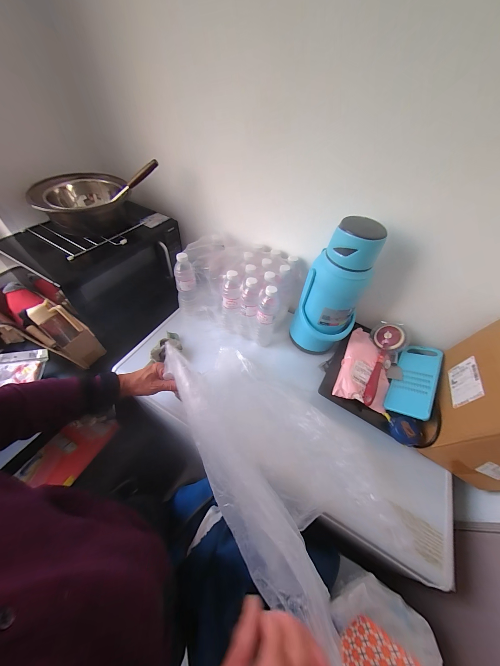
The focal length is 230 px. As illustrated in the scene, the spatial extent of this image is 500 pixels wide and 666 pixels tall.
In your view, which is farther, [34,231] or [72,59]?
[34,231]

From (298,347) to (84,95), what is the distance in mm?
941

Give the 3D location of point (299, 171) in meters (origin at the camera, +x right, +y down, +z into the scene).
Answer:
(0.125, -0.408, 0.577)

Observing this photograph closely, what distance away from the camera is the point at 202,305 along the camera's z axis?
2.651 ft

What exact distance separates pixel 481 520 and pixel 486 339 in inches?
17.48

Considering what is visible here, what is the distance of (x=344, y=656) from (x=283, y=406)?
1.455 feet

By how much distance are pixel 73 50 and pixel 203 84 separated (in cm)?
50.6

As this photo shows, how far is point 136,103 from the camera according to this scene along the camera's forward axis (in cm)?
48.1

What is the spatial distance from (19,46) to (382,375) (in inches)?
47.19

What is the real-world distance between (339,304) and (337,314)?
1.08 inches

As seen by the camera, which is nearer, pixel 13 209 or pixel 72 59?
pixel 72 59

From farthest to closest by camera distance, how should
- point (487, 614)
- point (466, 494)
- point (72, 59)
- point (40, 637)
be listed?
point (466, 494) → point (72, 59) → point (487, 614) → point (40, 637)

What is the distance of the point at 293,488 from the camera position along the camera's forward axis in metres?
0.507

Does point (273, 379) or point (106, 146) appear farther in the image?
point (106, 146)

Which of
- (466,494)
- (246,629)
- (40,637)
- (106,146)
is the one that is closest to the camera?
(40,637)

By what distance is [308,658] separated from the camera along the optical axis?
0.709ft

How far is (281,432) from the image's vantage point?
22.89 inches

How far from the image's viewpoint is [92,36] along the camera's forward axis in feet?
1.358

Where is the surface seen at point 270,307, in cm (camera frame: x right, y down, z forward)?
(6.0, -7.5, 67.0)

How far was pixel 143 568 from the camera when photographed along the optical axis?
30.5cm

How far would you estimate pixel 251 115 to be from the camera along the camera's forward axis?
14.21 inches

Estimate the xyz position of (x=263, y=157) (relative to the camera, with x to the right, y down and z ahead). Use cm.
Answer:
(3.0, -39.4, 51.1)

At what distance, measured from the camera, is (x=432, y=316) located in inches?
28.48
